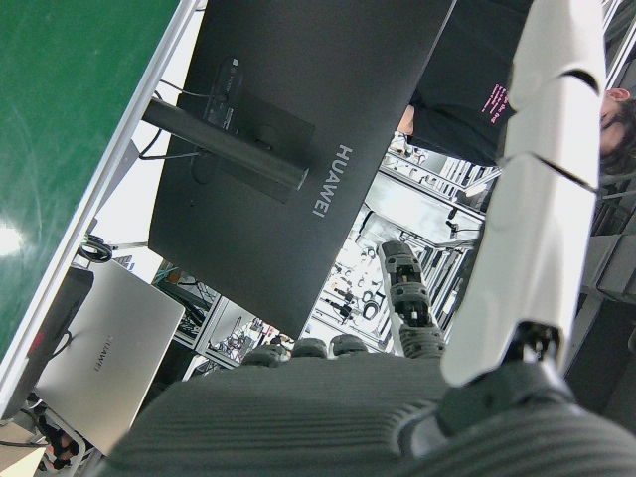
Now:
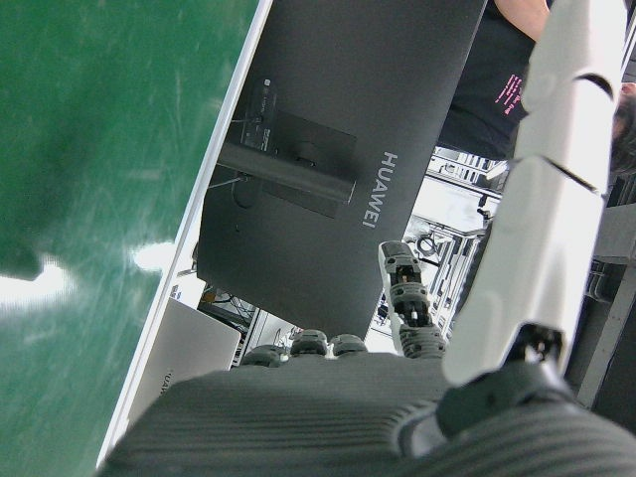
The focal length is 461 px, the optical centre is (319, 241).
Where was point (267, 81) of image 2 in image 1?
[235, 61]
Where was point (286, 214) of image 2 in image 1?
[241, 194]
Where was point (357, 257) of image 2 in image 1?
[304, 245]
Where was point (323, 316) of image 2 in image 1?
[266, 299]
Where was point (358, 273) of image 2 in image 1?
[303, 261]
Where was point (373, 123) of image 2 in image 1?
[332, 115]
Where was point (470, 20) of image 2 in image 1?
[433, 26]
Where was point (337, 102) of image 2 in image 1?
[300, 90]
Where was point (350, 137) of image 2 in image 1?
[309, 126]
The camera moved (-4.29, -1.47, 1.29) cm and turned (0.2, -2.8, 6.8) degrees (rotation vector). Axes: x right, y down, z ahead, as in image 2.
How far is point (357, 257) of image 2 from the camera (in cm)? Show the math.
Match in image 1: (304, 245)
Lens distortion: small
Without the rotation = (304, 245) rotated by (-0.2, 2.8, -6.8) degrees = (327, 247)
Shift in x = 327 − 357 = -30 px
Pixels from centre = 327 − 319 = 8 px
Depth = (focal length × move right − pixels from centre × move ahead) ÷ shift = (461 × (-4.29) − 8 × 1.29) ÷ (-30) = (-1977.69 − 10.32) ÷ (-30) = -1988.01 ÷ (-30) = 66.3 cm
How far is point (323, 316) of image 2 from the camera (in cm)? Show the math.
Match in image 1: (266, 299)
Lens distortion: small
Without the rotation = (266, 299) rotated by (-0.2, 2.8, -6.8) degrees = (296, 305)
Shift in x = 296 − 323 = -27 px
Pixels from centre = 296 − 319 = -23 px
Depth = (focal length × move right − pixels from centre × move ahead) ÷ shift = (461 × (-4.29) − (-23) × 1.29) ÷ (-27) = (-1977.69 − (-29.67)) ÷ (-27) = -1948.02 ÷ (-27) = 72.1 cm
